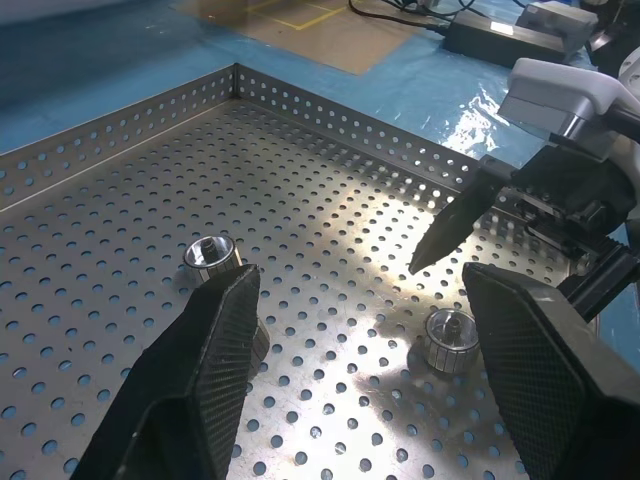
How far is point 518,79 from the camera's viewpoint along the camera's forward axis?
0.175 meters

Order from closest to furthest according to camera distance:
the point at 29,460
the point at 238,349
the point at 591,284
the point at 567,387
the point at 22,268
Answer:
the point at 567,387 < the point at 238,349 < the point at 29,460 < the point at 591,284 < the point at 22,268

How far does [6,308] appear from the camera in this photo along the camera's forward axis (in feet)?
0.760

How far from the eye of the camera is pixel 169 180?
1.115 feet

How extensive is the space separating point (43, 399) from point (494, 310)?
8.70 inches

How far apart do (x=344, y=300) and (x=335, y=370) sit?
2.11 inches

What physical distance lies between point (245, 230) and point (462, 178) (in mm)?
214

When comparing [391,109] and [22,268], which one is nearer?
[22,268]

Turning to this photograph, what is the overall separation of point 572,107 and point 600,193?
0.174ft

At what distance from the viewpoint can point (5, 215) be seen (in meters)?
0.286

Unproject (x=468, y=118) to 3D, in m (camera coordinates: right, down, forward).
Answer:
(0.194, -0.161, 0.497)

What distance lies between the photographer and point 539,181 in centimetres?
20.3

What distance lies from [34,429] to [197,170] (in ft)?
0.758

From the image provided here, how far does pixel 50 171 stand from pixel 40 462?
0.225 meters

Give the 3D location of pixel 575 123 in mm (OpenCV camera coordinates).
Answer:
(110, -51, 164)

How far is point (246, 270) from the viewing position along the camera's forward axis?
3.82 inches

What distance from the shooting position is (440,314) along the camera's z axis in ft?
0.797

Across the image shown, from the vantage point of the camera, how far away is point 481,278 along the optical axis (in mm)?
95

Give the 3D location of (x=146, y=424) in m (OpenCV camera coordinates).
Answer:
(-0.026, 0.027, 0.058)

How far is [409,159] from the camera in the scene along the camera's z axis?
1.272 ft

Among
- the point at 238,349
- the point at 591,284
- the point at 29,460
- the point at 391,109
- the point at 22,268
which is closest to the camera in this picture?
the point at 238,349

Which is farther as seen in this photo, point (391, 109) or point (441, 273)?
point (391, 109)

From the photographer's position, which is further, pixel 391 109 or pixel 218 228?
pixel 391 109
